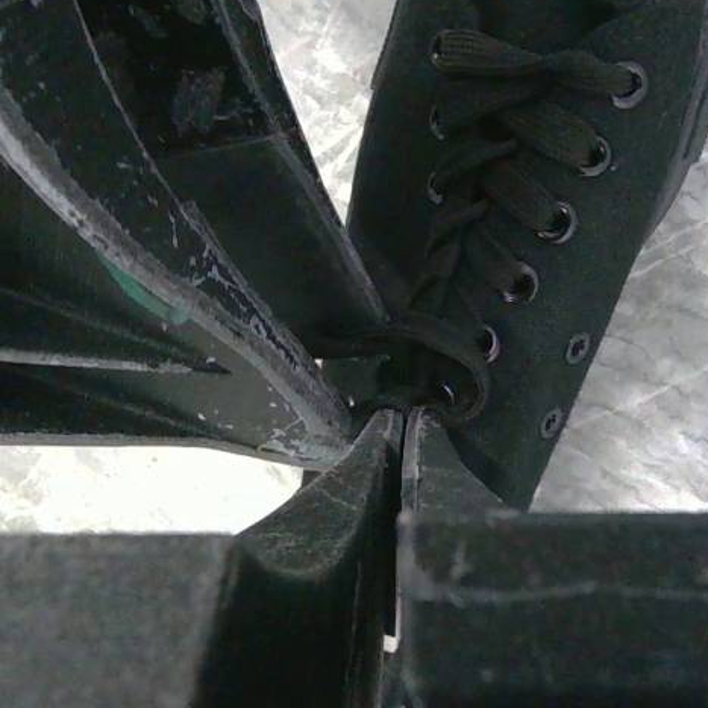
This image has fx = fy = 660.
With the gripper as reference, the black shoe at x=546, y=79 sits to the right.
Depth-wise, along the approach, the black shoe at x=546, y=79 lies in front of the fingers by 2.2 inches.
